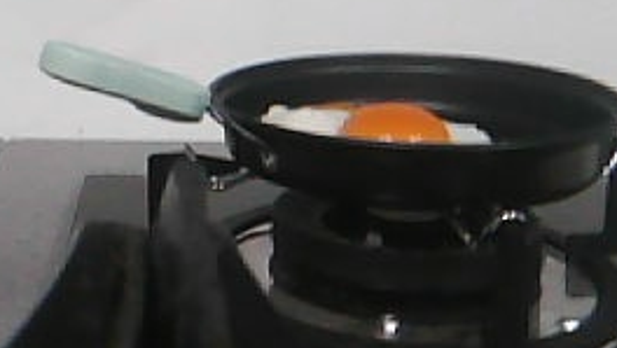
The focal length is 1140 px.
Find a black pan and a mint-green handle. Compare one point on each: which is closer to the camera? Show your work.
Black pan: at (496, 94), depth ≈ 51.9 cm
Mint-green handle: at (164, 94), depth ≈ 39.6 cm
Comparison: 39.6 < 51.9
Closer: mint-green handle
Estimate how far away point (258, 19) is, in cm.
73.8
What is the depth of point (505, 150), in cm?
38.2
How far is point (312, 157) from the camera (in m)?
0.400
